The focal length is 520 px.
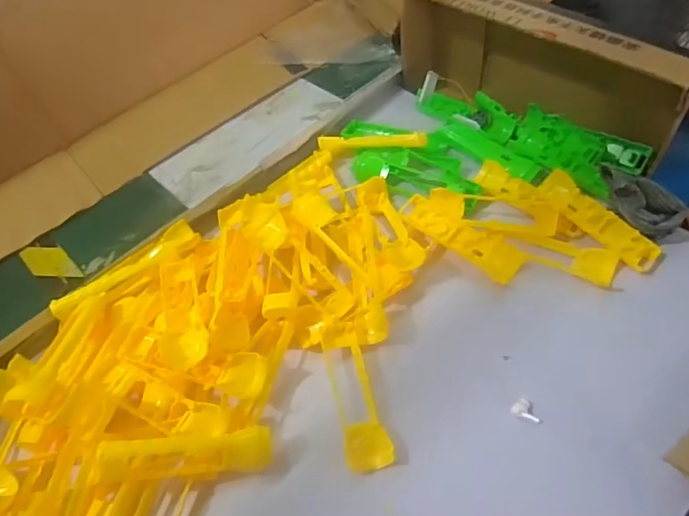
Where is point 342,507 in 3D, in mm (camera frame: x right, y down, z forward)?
(-2, 258, 537)

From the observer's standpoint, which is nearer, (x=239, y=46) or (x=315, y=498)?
(x=315, y=498)

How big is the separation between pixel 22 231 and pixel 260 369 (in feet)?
1.400

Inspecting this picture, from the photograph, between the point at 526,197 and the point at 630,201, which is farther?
the point at 526,197

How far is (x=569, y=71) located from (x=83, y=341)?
0.751m

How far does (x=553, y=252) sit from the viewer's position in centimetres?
66.4

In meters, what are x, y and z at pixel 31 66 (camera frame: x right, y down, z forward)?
(-0.450, -0.276, 0.746)

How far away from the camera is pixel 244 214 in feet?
2.229

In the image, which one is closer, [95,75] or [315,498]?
[315,498]

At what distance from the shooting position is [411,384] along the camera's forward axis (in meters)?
0.582

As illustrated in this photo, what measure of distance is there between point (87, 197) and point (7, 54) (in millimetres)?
220

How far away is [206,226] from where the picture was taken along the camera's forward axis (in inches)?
29.45

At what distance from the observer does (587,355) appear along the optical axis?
57.6 cm

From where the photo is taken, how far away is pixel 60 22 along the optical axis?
749 millimetres

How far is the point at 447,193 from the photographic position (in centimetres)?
68.6

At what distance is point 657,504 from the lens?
47.7cm

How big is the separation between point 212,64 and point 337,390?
65.4 cm

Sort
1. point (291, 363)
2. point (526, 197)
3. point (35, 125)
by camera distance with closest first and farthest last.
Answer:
point (291, 363), point (526, 197), point (35, 125)

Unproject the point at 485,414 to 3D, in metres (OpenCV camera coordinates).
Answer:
(0.150, 0.167, 0.554)

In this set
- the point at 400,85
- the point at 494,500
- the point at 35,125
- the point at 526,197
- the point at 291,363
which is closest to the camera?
the point at 494,500

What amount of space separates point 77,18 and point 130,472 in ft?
2.107

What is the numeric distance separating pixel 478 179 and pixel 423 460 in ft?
1.337

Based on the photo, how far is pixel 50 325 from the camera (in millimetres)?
665
